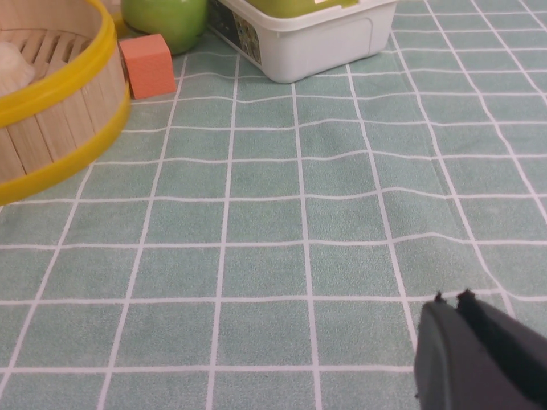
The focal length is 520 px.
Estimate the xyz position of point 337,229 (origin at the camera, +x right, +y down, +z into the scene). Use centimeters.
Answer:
(3.8, 1.4, 30.6)

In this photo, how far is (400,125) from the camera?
385mm

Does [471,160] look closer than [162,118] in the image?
Yes

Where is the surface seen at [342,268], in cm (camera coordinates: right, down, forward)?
(3.8, 3.5, 28.4)

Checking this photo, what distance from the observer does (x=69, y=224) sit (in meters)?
0.313

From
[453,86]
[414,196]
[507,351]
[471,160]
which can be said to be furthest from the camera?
[453,86]

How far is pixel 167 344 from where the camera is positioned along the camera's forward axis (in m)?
0.249

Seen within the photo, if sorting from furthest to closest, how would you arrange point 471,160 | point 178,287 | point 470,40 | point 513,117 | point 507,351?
point 470,40
point 513,117
point 471,160
point 178,287
point 507,351

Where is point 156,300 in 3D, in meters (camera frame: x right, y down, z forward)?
(-0.062, 0.050, 0.269)

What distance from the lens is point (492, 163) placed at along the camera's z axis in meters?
0.350

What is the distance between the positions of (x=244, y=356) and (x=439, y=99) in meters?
0.267

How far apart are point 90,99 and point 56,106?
0.095ft

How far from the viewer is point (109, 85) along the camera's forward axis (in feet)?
1.186

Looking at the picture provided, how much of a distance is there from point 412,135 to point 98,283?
23.6 centimetres

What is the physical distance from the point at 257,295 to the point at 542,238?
16.3 cm

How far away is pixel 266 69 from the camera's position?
0.432 metres

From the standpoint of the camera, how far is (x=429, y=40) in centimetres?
48.8

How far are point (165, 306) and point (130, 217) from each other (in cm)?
7.5

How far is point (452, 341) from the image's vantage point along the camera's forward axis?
93 millimetres

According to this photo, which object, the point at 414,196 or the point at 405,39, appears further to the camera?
the point at 405,39

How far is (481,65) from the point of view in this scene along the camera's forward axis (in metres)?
0.452

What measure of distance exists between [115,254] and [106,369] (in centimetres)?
7.4
